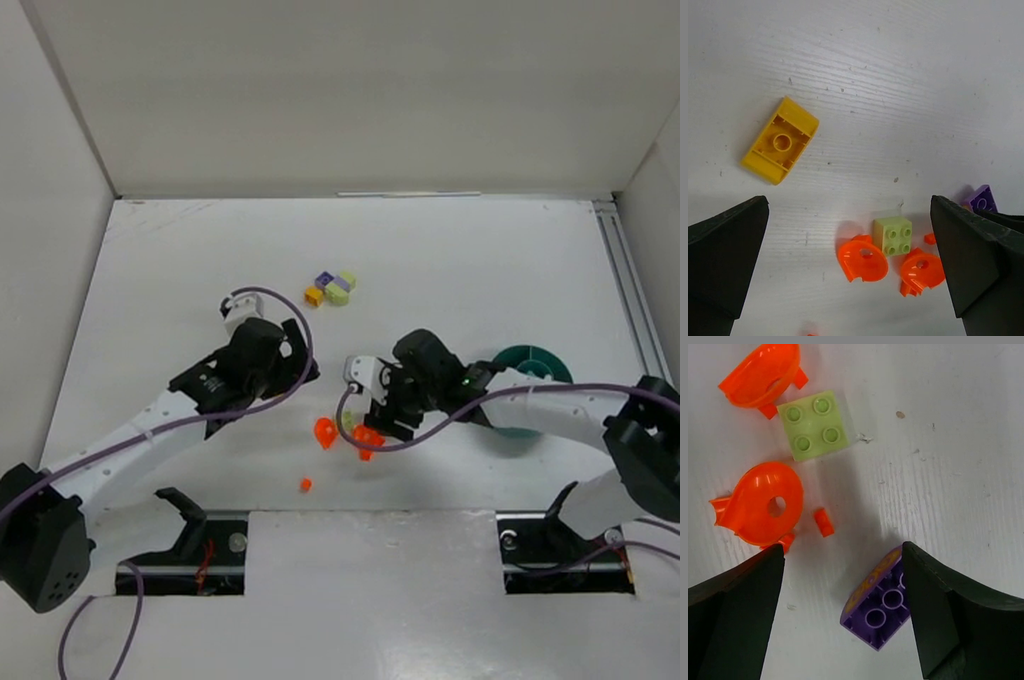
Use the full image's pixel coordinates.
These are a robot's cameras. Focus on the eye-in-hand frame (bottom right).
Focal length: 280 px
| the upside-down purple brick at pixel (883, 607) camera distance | 16.9 cm |
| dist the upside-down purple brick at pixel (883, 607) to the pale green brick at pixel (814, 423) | 11.4 cm |
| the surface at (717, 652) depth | 7.5 cm |
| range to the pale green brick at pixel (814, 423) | 14.9 cm |
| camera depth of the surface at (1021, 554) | 19.3 cm |
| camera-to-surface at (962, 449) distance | 17.8 cm |
